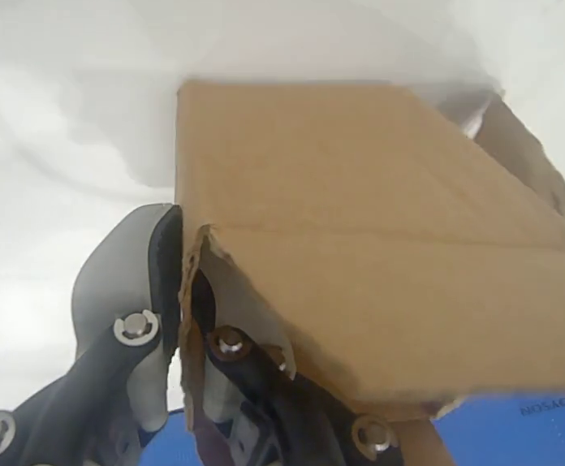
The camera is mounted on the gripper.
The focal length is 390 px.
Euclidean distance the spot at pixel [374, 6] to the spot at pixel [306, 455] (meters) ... 0.121
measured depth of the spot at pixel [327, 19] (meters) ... 0.122
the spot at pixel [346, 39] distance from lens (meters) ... 0.130
